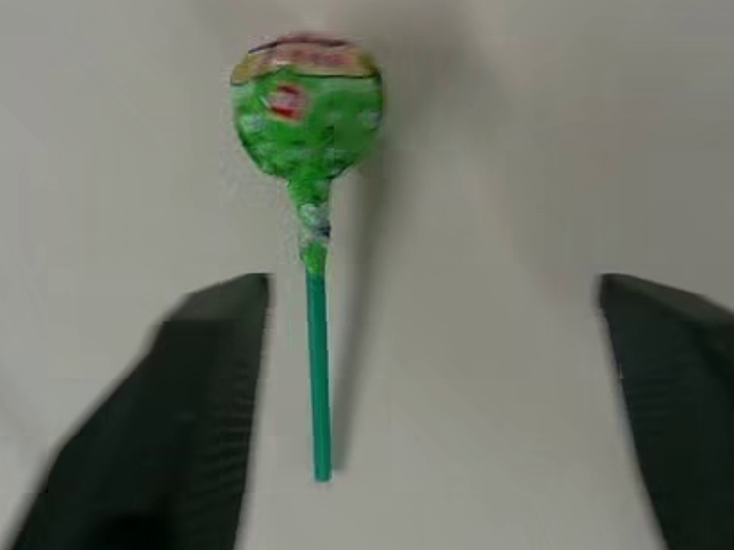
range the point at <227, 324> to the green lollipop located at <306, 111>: 50 millimeters
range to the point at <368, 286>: 138 millimeters
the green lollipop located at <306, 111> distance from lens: 116 millimeters
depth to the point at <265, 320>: 106 millimeters
